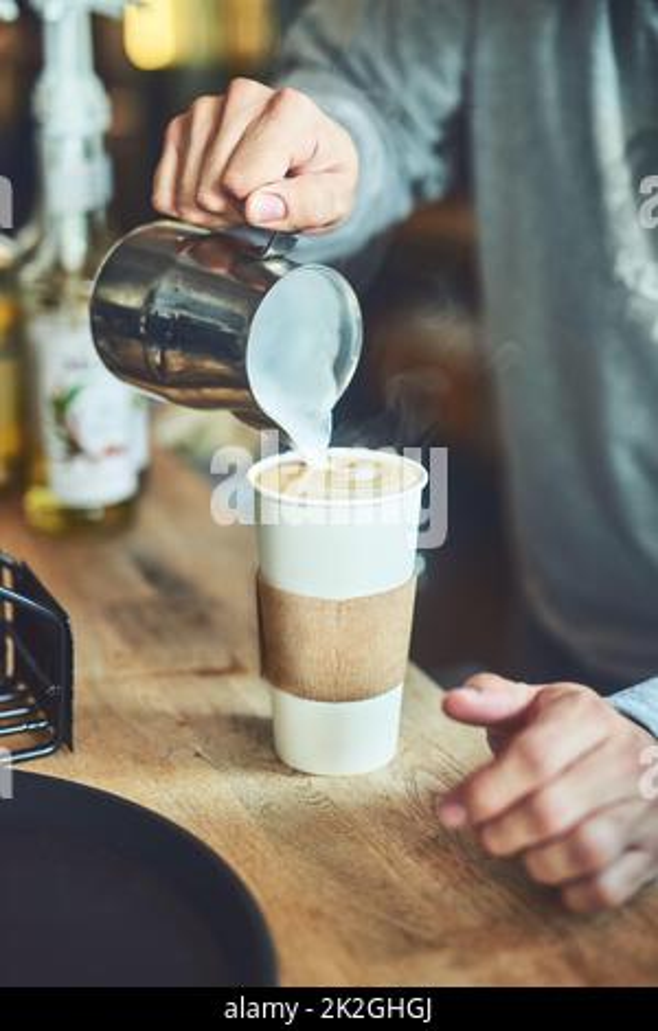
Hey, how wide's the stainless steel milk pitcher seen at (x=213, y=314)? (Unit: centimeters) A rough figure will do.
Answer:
Around 9 centimeters
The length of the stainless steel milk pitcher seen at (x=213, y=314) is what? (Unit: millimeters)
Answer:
Around 135 millimeters
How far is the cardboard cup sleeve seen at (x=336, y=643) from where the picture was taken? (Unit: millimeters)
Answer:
Around 958 millimeters
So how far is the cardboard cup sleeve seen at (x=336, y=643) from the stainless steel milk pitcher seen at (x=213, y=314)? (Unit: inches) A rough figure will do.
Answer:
Around 7 inches
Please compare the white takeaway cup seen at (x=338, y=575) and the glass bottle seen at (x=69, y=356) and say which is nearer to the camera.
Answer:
The white takeaway cup
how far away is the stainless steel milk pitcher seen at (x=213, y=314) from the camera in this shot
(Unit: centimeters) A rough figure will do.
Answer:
Around 100 centimeters
